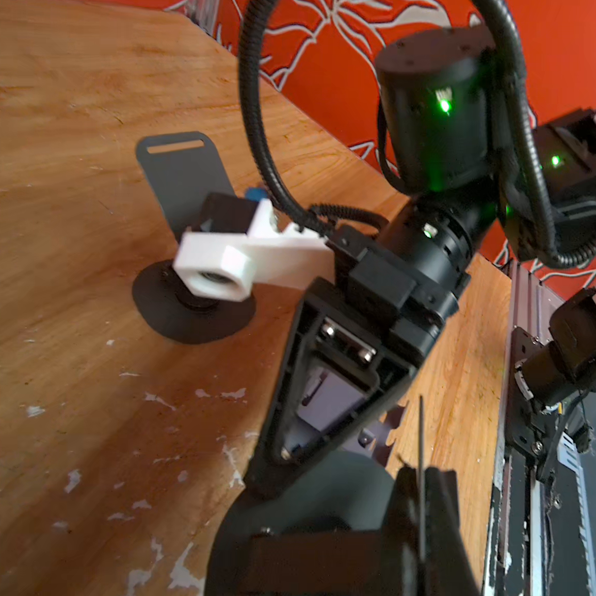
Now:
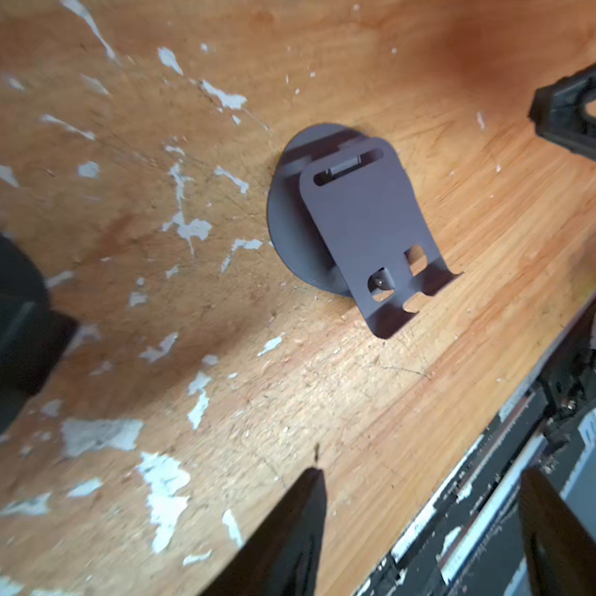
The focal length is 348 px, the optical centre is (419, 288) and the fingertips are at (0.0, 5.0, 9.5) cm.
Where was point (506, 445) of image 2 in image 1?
[515, 506]
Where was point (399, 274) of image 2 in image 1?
[375, 428]
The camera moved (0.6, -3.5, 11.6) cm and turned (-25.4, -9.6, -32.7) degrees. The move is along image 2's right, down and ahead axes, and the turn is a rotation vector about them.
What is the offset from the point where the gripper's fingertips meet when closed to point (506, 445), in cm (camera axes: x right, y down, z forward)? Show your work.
Same point in image 1: (515, 506)
Lens distortion: small
With the camera's turn undone = (515, 506) rotated by (25.4, 9.6, 32.7) degrees = (478, 367)
Shift in y = 367 − 445 = -78 px
Pixels from centre = 367 − 288 = 79 px
Depth = (focal length × move down − pixels from centre × move ahead) / shift = (348 × (-3.5) − 79 × 11.6) / (-78) = (-1218 − 916.4) / (-78) = -2134.4 / (-78) = 27.4 cm
Right of the camera ≈ 6.9 cm
Down from the camera ≈ 11.6 cm
Offset = (right, down, depth) − fingertips = (6.9, 11.6, 27.4) − (0.0, 5.0, 9.5) = (6.9, 6.6, 17.9) cm
If I closed now, would that point be between the fingertips? no
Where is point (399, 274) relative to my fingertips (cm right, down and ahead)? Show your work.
Same point in image 1: (375, 428)
Lens distortion: small, but non-square pixels can throw off triangulation
Depth by eye ≈ 18.4 cm
Right of the camera = (x − centre x) × depth / focal length = (399 − 419) × 18.4 / 348 = -1.1 cm
Down from the camera = (y − centre y) × depth / focal length = (274 − 288) × 18.4 / 348 = -0.7 cm
Offset = (right, down, depth) − fingertips = (-1.1, -0.7, 18.4) − (0.0, 5.0, 9.5) = (-1.1, -5.7, 8.9) cm
If I closed now, would that point be between the fingertips? no
